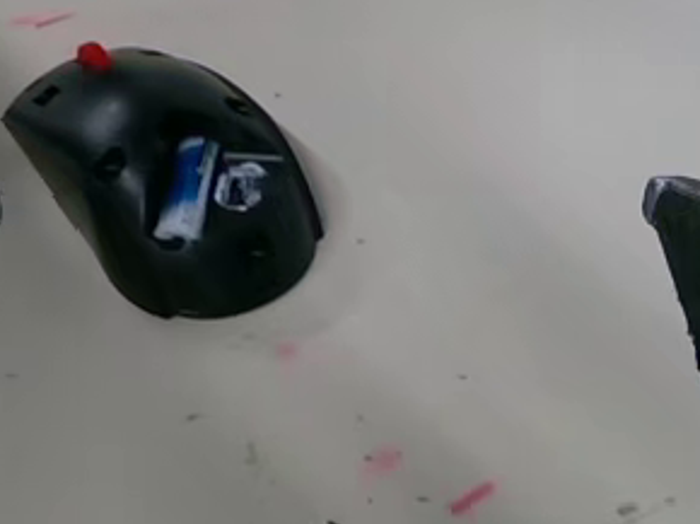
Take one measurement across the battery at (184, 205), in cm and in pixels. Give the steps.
Physical span ≈ 2.9 cm
Endpoints: (174, 246), (203, 138)
Apparent span = sqrt((203 - 174)^2 + (246 - 138)^2) = 112 px
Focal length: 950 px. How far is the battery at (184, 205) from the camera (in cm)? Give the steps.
Depth = focal length * physical span / apparent span = 950 * 2.9 / 112 = 24.6 cm
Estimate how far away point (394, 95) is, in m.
0.305
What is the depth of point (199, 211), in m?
0.235
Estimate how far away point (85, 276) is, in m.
0.254
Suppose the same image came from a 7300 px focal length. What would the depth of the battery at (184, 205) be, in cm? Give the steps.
Depth = focal length * physical span / apparent span = 7300 * 2.9 / 112 = 189.0 cm
